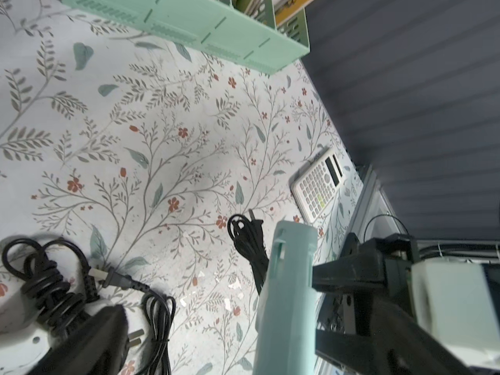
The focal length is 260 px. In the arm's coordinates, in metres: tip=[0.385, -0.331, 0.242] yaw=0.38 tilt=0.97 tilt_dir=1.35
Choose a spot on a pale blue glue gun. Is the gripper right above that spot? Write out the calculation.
Pale blue glue gun: at (281, 337)
Spot straight below the gripper: (108, 275)
Gap right in the image ~ 0.038 m
Gap up in the image ~ -0.016 m
Image right, in the arm's axes = (cos(yaw), sin(yaw)) = (cos(0.38), sin(0.38)) = (0.929, 0.371)
Image up, in the arm's axes = (-sin(yaw), cos(yaw)) = (-0.371, 0.929)
Move = gap right * image right + gap up * image up = 0.038 * (0.929, 0.371) + (-0.016) * (-0.371, 0.929) = (0.041, -0.001) m
Target = tip + move = (0.385, -0.331) + (0.041, -0.001) = (0.426, -0.332) m
Distance to move = sqrt(0.041**2 + (-0.001)**2) = 0.041 m
Lined up (within 0.02 m)? 0.041 >= 0.02, so no
